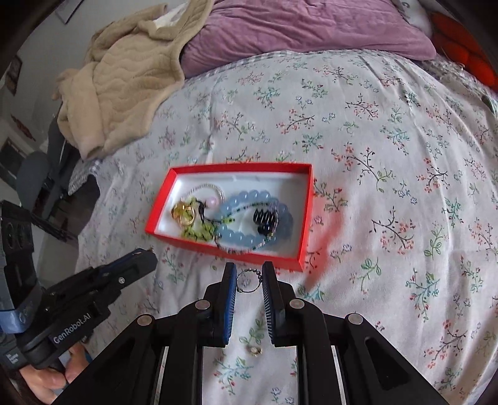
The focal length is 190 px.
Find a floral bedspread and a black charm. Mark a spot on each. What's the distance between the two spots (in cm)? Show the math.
Floral bedspread: pixel (401, 151), depth ≈ 18.3 cm
Black charm: pixel (265, 220), depth ≈ 17.2 cm
Difference across the image ≈ 20.8 cm
Depth difference = 18.3 - 17.2 = 1.1 cm
Straight-line distance = √(difference across the image² + depth difference²) = √(20.8² + 1.1²) = 20.8 cm
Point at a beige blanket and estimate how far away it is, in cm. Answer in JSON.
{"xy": [111, 99], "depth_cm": 46.3}
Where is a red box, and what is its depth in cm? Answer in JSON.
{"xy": [179, 242], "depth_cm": 19.9}
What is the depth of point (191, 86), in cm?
39.3
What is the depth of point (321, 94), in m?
0.252
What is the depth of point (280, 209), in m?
0.179
